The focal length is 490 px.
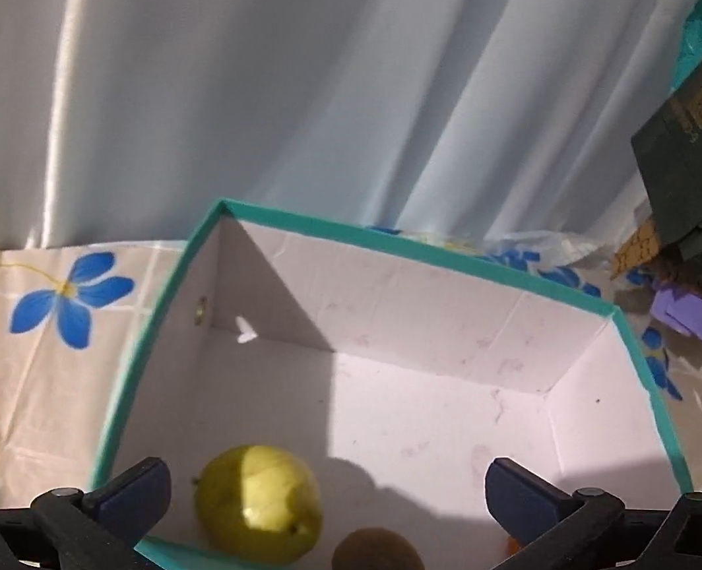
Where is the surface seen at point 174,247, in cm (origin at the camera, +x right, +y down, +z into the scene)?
(-15.1, -3.5, 40.7)

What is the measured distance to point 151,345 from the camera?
0.200 meters

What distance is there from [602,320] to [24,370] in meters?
0.410

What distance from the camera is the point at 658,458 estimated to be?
0.243 metres

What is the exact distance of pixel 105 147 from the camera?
0.332 metres

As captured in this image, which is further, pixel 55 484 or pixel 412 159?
pixel 412 159

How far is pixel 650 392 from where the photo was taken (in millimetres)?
269

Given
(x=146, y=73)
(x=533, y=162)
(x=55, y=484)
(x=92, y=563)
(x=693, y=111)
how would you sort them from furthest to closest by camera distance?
(x=533, y=162)
(x=693, y=111)
(x=146, y=73)
(x=55, y=484)
(x=92, y=563)

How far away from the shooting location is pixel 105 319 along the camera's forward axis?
0.331m

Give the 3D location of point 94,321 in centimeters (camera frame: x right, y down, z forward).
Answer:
(-18.7, 2.3, 32.6)

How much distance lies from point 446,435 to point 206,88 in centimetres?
31.2

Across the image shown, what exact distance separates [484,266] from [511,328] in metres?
0.059

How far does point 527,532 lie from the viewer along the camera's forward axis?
103 mm

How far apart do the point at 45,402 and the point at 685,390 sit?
620 millimetres

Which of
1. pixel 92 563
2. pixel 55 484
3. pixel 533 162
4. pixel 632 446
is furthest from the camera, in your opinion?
pixel 533 162

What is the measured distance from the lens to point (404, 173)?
48.3cm

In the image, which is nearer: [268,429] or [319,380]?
[268,429]

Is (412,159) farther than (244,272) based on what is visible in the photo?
Yes

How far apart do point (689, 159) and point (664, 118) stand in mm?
81

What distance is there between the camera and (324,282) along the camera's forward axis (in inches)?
12.78

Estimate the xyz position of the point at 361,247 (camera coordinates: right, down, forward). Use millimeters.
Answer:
(7, -24, 308)

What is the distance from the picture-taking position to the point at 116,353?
31.1cm

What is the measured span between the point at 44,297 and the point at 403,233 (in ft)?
1.190
